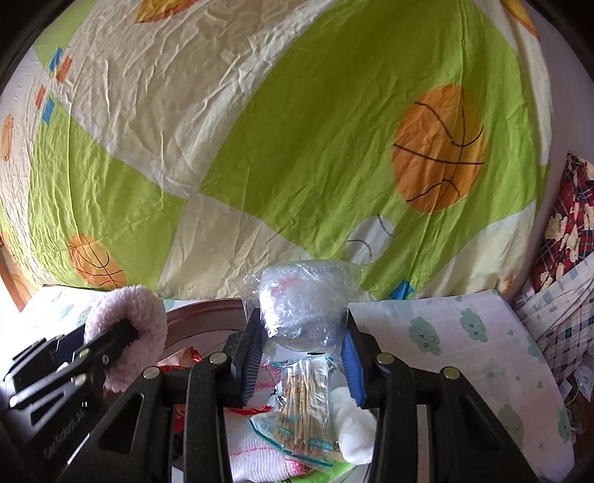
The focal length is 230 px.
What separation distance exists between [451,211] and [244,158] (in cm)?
26.0

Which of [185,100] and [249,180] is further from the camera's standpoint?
[249,180]

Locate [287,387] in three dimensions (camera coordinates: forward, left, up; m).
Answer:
(0.179, 0.011, -0.117)

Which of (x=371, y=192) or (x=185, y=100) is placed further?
(x=371, y=192)

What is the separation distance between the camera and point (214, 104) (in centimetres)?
17.6

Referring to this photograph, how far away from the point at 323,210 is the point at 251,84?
16.3 centimetres

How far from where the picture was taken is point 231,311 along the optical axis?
253 millimetres

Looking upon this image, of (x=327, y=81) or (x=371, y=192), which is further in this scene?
(x=371, y=192)

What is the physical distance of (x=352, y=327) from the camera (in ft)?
0.322

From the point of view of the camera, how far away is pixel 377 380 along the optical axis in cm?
6.9

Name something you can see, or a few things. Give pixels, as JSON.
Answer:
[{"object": "crinkly clear plastic bag", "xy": [303, 305]}]

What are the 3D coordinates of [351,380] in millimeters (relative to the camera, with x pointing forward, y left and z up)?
(80, -21, -50)

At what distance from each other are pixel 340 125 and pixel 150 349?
0.848 ft

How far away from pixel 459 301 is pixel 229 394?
370 millimetres

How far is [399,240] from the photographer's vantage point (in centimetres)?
27.4

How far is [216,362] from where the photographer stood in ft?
0.241

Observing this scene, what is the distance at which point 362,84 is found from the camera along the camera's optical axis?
182 millimetres

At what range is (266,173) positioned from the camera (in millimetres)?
238
